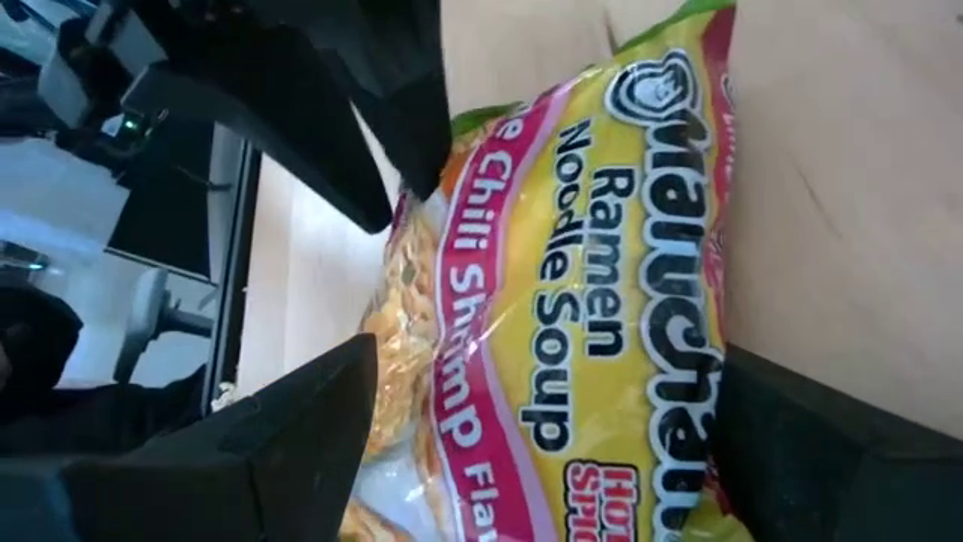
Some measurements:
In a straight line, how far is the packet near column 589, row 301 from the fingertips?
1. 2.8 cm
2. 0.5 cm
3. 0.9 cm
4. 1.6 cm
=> 1
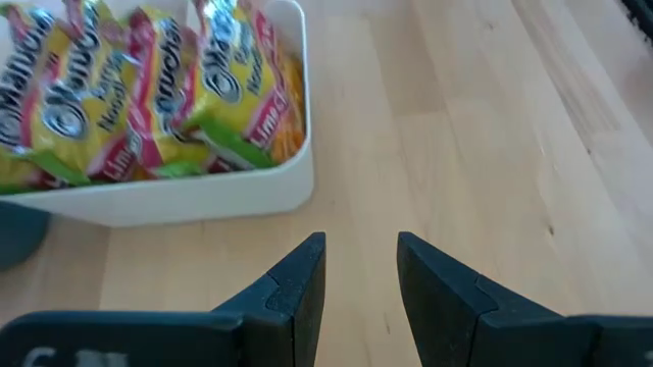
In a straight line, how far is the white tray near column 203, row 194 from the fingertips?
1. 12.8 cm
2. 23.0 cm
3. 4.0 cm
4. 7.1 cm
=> 1
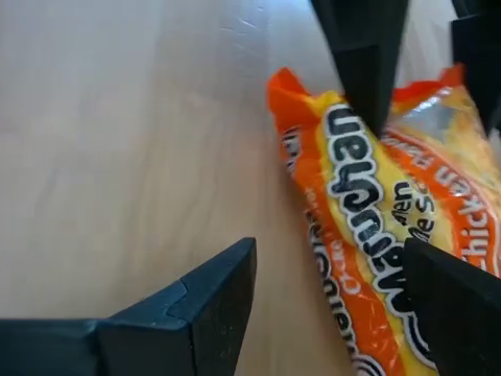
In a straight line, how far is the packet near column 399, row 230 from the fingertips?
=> 2.7 cm
